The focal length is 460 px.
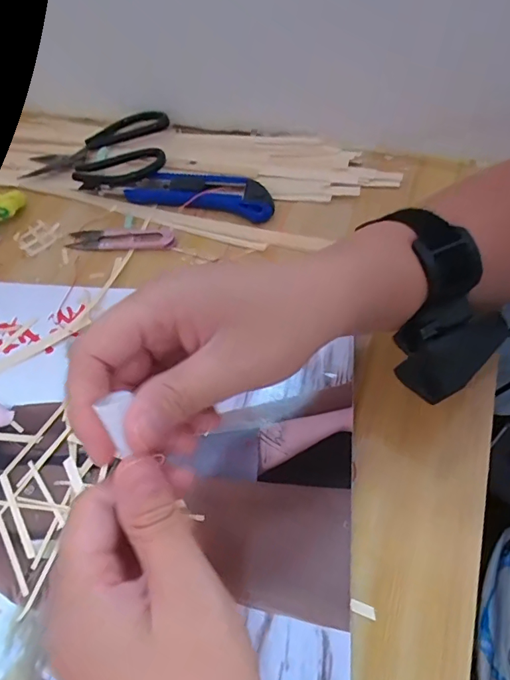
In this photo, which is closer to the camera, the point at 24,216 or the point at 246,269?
the point at 246,269

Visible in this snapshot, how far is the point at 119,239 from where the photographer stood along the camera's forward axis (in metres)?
0.409

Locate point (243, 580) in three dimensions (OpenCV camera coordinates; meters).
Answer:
(-0.006, 0.134, 0.258)

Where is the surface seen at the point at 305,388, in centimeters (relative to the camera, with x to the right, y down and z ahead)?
(3.5, 3.3, 31.7)

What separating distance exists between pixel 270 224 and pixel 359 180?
0.090 meters

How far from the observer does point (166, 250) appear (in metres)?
0.400

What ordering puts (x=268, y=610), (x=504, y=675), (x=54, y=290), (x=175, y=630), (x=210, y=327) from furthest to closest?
(x=54, y=290)
(x=504, y=675)
(x=268, y=610)
(x=210, y=327)
(x=175, y=630)

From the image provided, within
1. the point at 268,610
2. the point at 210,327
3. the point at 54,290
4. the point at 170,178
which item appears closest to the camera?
the point at 210,327

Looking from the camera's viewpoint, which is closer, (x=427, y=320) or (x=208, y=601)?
(x=208, y=601)

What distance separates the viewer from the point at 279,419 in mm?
309

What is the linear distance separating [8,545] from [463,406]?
0.297 metres

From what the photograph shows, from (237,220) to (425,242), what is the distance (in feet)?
0.671

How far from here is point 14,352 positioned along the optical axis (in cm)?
35.7

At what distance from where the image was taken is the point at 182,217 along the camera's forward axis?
0.418 m

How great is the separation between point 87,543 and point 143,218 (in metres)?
0.316

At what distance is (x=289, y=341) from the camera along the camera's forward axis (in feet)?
0.638

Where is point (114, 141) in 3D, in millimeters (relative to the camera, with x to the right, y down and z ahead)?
(-140, -197, 463)

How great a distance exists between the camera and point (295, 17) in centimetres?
34.7

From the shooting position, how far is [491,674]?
29.3 centimetres

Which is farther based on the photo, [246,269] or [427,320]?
[427,320]

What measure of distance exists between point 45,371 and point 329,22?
1.058 feet

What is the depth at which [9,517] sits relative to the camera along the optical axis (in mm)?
291
